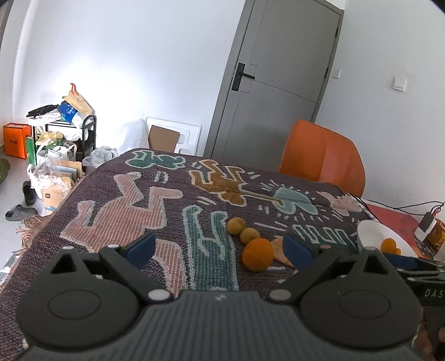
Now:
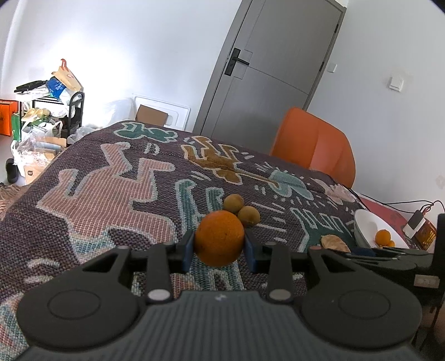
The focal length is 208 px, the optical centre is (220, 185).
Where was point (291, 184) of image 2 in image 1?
[295, 201]
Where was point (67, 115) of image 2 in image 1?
[80, 138]
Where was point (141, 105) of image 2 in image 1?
[153, 126]
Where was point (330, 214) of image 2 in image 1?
[334, 227]
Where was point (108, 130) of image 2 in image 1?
[120, 160]
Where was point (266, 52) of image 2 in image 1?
[270, 64]
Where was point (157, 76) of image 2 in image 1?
[165, 96]
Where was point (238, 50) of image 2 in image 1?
[243, 65]
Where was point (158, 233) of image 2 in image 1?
[166, 257]
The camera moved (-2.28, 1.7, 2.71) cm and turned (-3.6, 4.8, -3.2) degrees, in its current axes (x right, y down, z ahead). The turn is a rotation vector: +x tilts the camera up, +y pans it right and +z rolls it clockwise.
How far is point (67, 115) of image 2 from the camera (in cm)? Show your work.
In image 1: (80, 138)
Lens distortion: too large to triangulate
Estimated depth ≈ 120.8 cm
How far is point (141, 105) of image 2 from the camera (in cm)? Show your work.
In image 1: (153, 126)
Lens distortion: too large to triangulate
Estimated depth ≈ 146.4 cm
